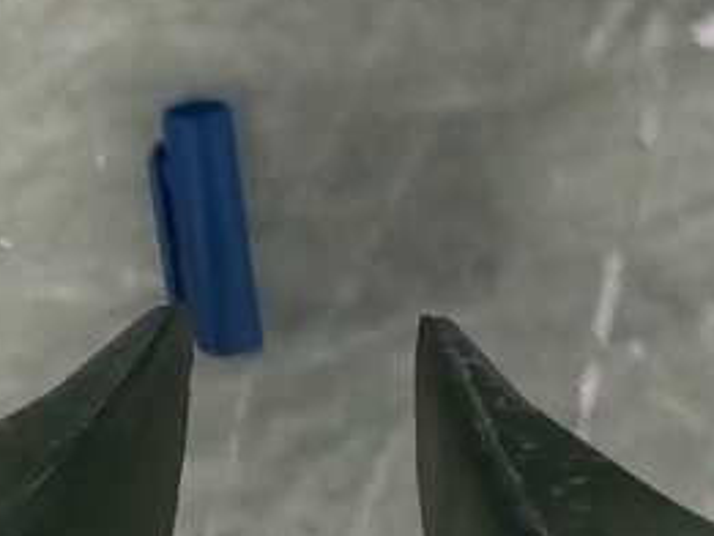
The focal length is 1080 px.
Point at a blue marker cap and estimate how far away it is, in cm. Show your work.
Position in the image: (195, 159)
Edge pixels: (185, 103), (219, 352)
Size in the image = √((219 − 185)² + (352 − 103)²) = 251 px
True size ≈ 4.2 cm
Distance = focal length × true size ÷ size in the image = 1080 × 4.2 ÷ 251 = 18.1 cm
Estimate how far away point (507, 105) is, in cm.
18.0
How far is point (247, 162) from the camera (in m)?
0.174
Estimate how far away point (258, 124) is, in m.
0.172
